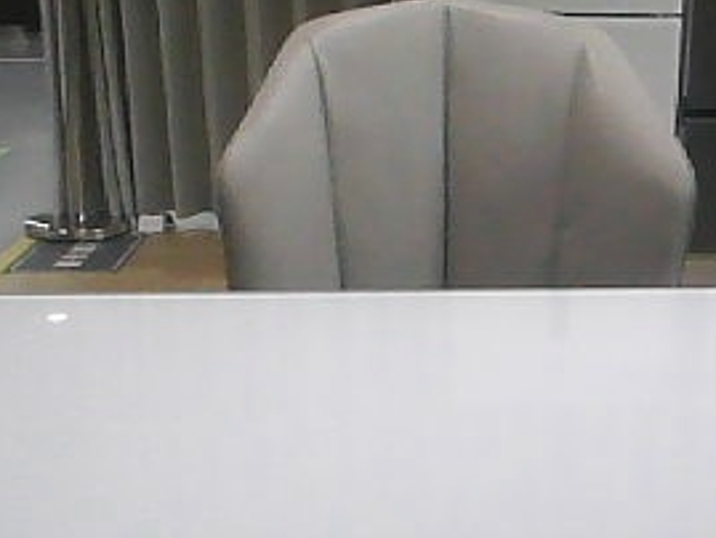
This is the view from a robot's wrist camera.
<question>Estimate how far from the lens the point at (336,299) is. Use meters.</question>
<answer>Around 0.923 m.</answer>
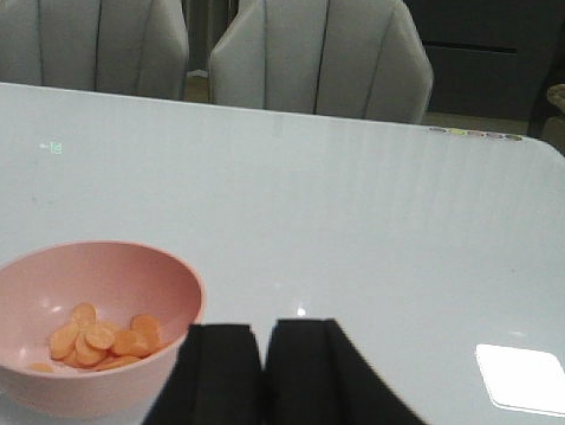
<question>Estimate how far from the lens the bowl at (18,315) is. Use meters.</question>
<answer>Around 0.350 m.</answer>
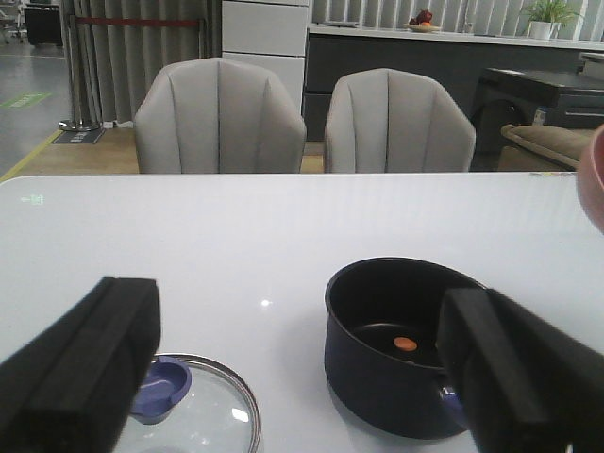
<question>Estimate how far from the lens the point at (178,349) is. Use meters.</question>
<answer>Around 0.480 m.</answer>
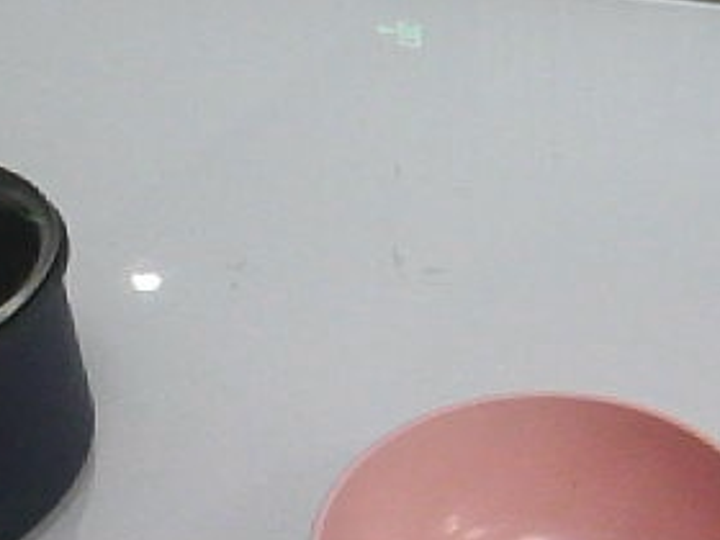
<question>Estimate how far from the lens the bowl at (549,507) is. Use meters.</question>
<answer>Around 0.401 m.</answer>
